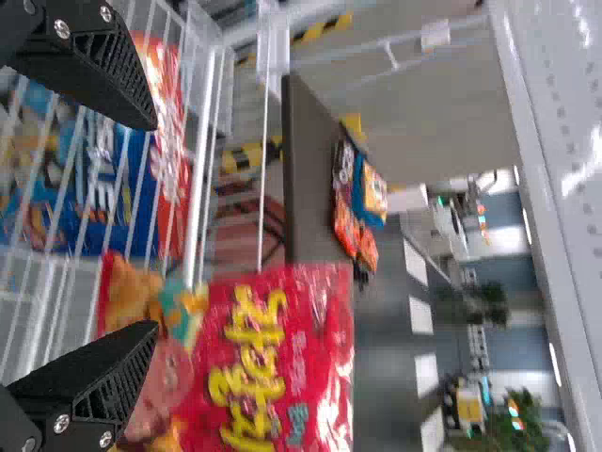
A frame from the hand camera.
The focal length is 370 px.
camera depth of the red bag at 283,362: 27.7 centimeters
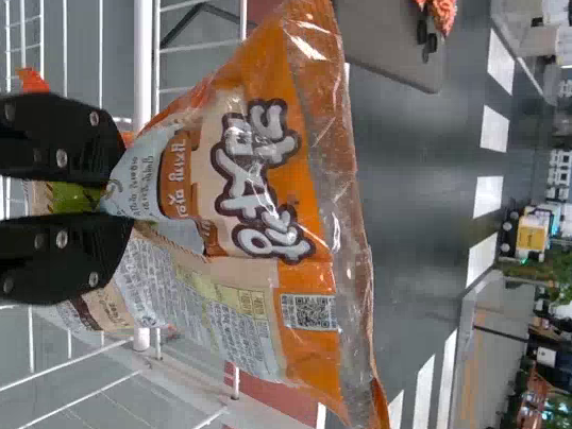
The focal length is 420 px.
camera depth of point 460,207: 451.9 centimeters
